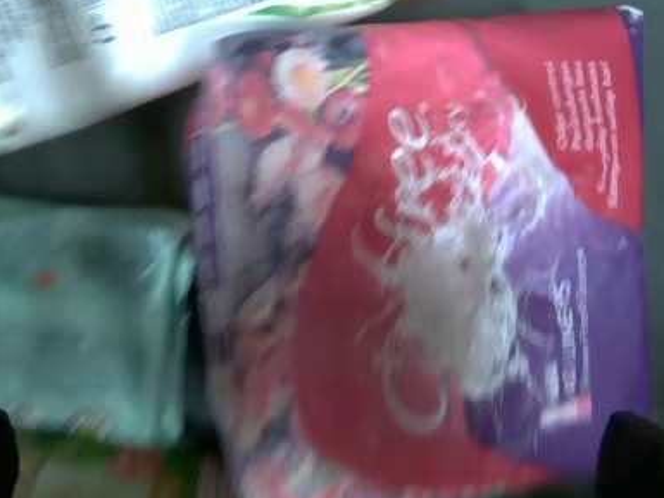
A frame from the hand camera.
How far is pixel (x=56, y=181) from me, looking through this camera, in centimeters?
approx. 17.1 centimeters
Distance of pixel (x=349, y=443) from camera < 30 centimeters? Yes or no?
yes
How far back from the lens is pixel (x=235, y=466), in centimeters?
approx. 14.3 centimeters
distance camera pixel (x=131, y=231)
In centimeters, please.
approx. 15.7 centimeters
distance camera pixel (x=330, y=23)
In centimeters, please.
approx. 15.9 centimeters
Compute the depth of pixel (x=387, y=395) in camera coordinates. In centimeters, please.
approx. 14.0 centimeters
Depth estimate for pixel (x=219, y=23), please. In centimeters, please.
approx. 15.5 centimeters
